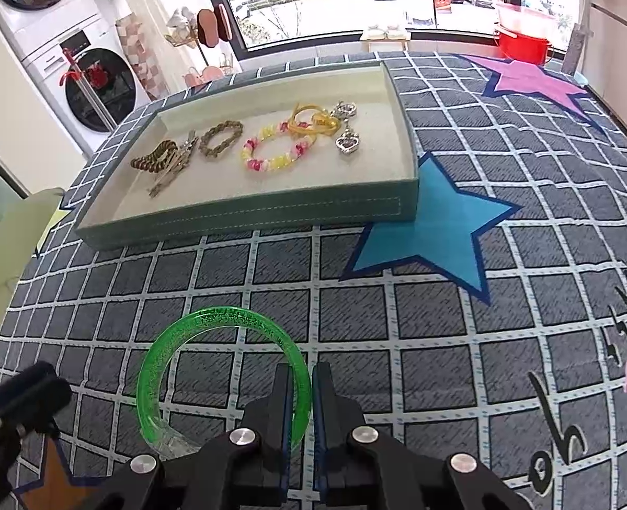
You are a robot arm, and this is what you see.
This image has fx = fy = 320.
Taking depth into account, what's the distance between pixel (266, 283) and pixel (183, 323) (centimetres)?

That's roughly 7.7 cm.

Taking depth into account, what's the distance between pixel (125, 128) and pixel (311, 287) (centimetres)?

That's roughly 46.5 cm.

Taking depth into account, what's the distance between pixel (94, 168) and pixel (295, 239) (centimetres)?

That's roughly 37.8 cm.

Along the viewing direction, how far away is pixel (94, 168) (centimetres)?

About 38.8 cm from the camera.

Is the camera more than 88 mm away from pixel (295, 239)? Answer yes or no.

Yes

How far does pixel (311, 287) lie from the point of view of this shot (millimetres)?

Looks like 191 mm.

